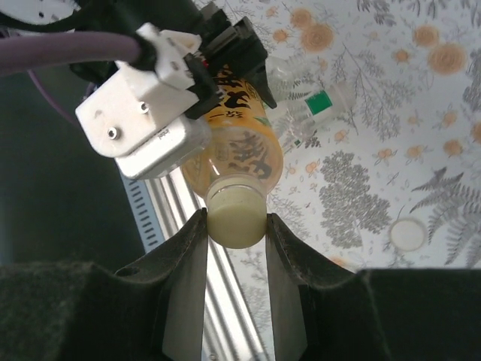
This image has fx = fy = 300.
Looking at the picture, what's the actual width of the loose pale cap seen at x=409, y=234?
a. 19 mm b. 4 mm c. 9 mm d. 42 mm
d
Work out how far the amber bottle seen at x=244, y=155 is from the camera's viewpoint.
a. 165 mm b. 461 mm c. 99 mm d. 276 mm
a
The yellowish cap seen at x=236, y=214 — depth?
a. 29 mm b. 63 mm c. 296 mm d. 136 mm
d
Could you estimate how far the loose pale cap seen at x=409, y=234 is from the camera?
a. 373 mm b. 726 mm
a
